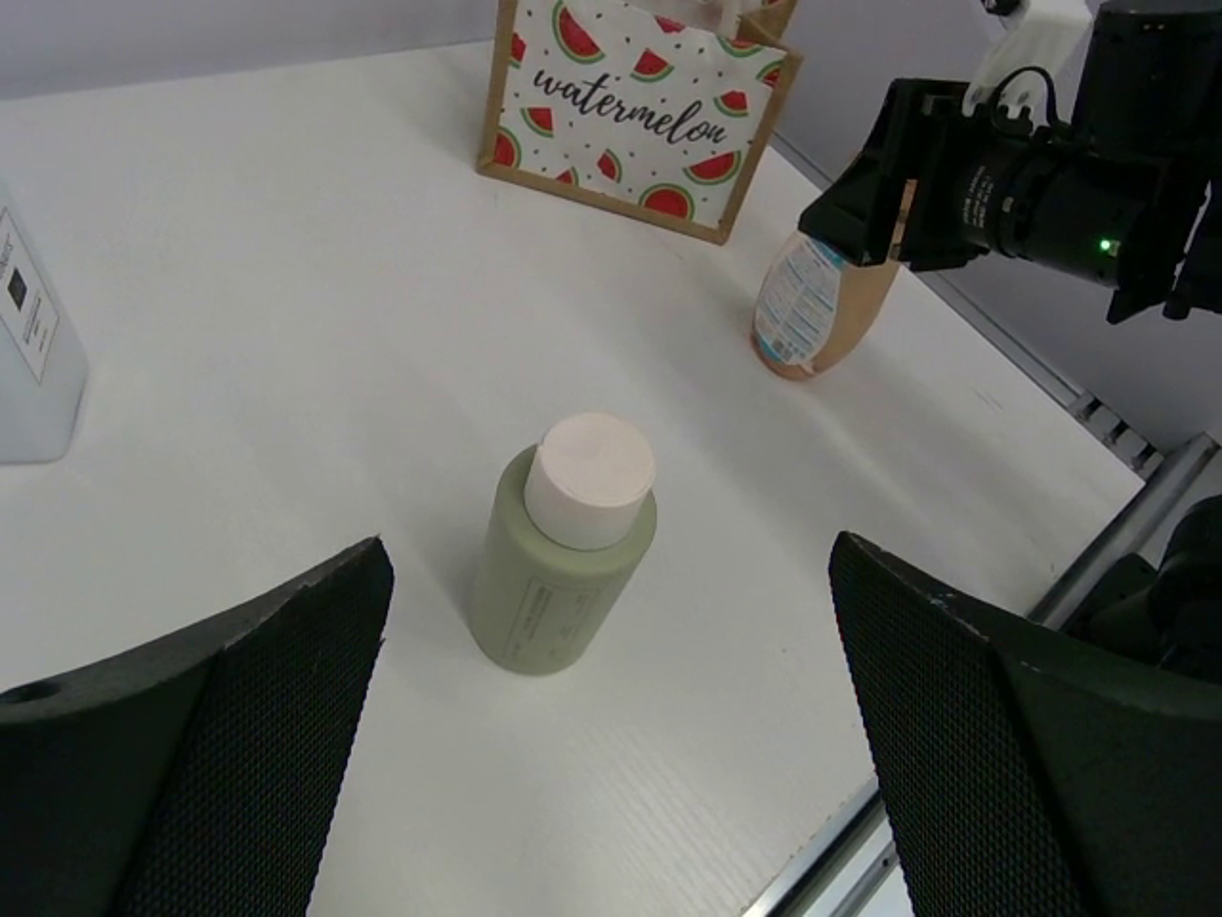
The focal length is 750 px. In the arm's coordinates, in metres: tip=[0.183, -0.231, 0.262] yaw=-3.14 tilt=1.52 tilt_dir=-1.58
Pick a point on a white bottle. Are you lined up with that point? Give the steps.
White bottle: pixel (44, 367)
Spot straight below the gripper: (483, 805)
Error right in the image ≈ -0.232 m
Error up in the image ≈ 0.171 m
Image right, in the arm's axes = (cos(yaw), sin(yaw)) = (cos(-3.14), sin(-3.14)) = (-1.000, -0.002)
Image up, in the arm's axes = (-sin(yaw), cos(yaw)) = (0.002, -1.000)
Move = error right * image right + error up * image up = -0.232 * (-1.000, -0.002) + 0.171 * (0.002, -1.000) = (0.232, -0.171) m
Goal = tip + move = (0.183, -0.231) + (0.232, -0.171) = (0.415, -0.402) m
Length of the move = sqrt(0.232^2 + (-0.171)^2) = 0.288 m
Lined up (within 0.02 m)? 0.288 >= 0.02, so no
